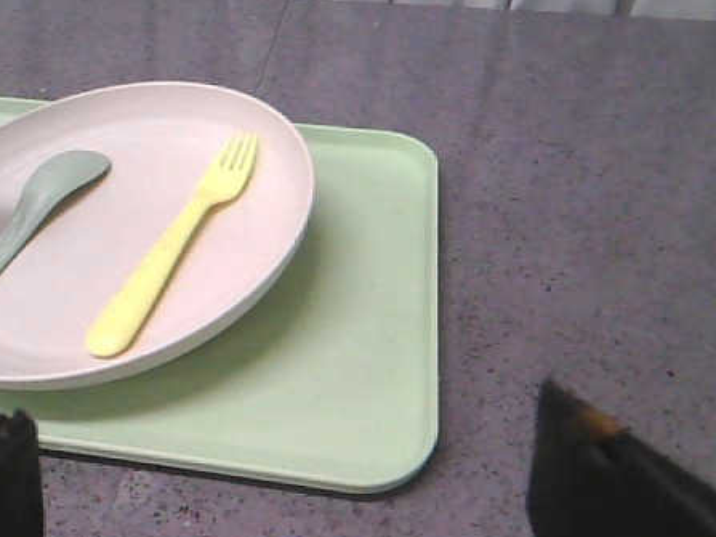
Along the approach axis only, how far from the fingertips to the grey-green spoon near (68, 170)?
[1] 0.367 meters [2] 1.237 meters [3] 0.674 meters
1
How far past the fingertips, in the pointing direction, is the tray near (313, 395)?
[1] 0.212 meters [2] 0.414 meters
1
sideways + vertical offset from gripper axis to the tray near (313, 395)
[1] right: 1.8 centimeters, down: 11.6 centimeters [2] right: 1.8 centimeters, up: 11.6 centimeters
1
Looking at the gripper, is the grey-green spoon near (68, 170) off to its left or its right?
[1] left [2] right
1
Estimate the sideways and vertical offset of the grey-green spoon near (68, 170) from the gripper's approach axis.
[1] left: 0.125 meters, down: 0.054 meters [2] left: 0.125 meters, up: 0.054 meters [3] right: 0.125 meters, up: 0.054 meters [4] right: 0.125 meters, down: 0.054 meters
1
